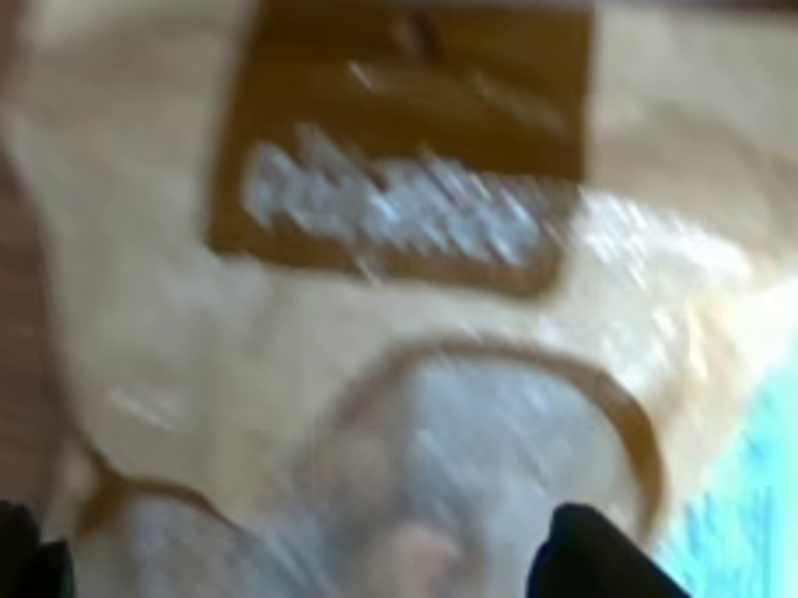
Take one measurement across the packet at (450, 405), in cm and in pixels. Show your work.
Real span ≈ 12.9 cm
Edges: (61, 360), (729, 438)
Span in the image = √((729 - 61)² + (438 - 360)²) = 673 px
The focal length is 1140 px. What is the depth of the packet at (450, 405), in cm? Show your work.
Distance from the camera = focal length · real span / span in the image = 1140 · 12.9 / 673 = 21.9 cm
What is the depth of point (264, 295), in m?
0.21
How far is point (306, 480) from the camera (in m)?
0.21
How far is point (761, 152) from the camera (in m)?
0.21
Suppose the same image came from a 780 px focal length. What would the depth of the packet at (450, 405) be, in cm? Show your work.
Distance from the camera = focal length · real span / span in the image = 780 · 12.9 / 673 = 15.0 cm
